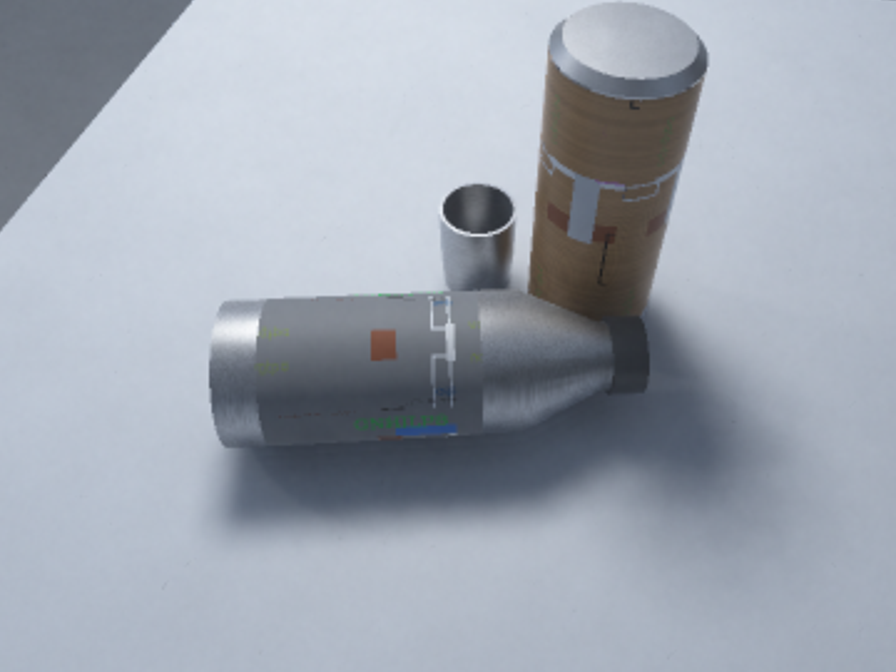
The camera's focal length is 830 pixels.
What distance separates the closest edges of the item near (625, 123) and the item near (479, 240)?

Approximately 0.8 cm.

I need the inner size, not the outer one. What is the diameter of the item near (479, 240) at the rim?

Approximately 3.0 cm.

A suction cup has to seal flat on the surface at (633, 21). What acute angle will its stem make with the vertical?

Approximately 0 degrees.

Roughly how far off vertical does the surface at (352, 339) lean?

Approximately 76 degrees.

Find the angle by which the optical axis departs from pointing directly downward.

Approximately 37 degrees.

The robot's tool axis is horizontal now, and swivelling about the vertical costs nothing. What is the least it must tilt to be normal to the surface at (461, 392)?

Approximately 32 degrees.

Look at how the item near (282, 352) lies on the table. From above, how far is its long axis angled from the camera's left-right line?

Approximately 2 degrees.

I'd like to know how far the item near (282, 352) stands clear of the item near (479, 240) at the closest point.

Approximately 2.4 cm.

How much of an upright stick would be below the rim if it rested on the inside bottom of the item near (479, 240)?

Approximately 3.9 cm.

